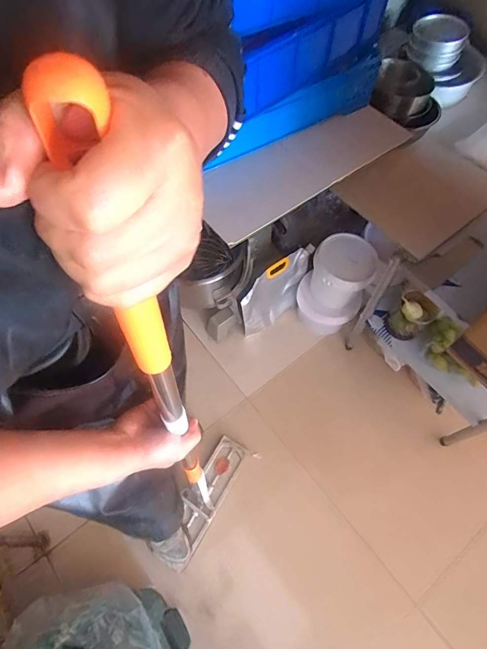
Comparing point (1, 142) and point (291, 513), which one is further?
point (291, 513)

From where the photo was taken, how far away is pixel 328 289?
1.405 m

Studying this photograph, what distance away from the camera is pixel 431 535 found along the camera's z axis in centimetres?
118.0

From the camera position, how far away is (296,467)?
52.78 inches

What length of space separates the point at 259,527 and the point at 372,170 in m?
1.258

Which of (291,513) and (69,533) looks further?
(291,513)

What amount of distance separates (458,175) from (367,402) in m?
0.813

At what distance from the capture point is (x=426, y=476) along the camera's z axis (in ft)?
4.229

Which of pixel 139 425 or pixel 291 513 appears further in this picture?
pixel 291 513

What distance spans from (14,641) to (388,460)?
3.728ft

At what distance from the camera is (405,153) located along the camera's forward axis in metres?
1.110

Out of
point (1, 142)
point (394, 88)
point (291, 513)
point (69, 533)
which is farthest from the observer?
point (291, 513)

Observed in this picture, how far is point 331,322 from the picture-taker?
1.428 meters

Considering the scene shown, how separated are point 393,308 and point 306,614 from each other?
1193 millimetres

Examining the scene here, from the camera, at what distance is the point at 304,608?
4.721ft

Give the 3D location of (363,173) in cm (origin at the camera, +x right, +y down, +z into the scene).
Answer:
(33.6, -42.3, 107.5)

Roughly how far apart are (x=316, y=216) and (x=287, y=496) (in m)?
1.051

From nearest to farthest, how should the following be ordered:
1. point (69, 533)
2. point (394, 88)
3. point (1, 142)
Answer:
point (1, 142), point (394, 88), point (69, 533)

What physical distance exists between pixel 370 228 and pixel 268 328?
527mm

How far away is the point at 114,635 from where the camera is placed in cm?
74.2

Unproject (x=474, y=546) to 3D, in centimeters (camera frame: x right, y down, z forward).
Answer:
(75.7, 72.8, 125.8)

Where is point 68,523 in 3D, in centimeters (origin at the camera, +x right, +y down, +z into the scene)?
(-56.7, 64.6, 124.3)

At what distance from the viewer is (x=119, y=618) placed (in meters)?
0.767
